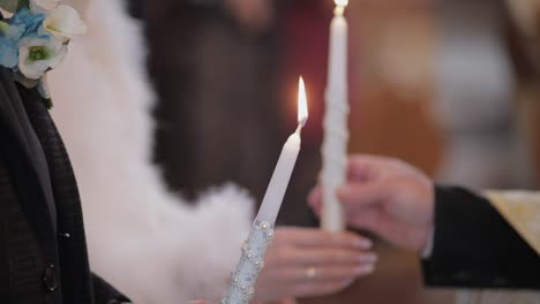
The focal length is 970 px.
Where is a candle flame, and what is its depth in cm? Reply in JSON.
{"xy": [301, 103], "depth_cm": 85.2}
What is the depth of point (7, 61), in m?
0.832
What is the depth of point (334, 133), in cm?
118.3
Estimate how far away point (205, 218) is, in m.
1.181
